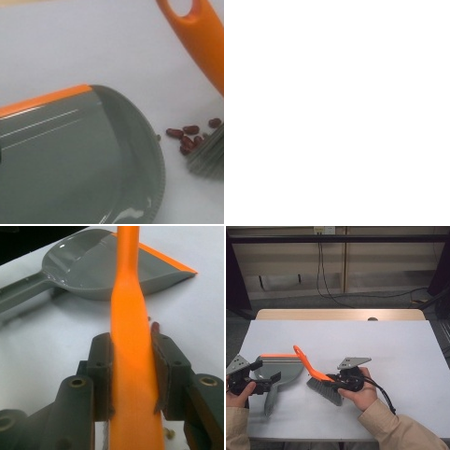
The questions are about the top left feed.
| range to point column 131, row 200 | 192 mm |
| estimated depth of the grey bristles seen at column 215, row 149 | 226 mm |
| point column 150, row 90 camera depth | 288 mm |
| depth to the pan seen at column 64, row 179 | 193 mm |
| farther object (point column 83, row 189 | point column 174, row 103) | Point column 174, row 103 |
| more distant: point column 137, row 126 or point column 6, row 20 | Point column 6, row 20 |
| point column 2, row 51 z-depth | 289 mm |
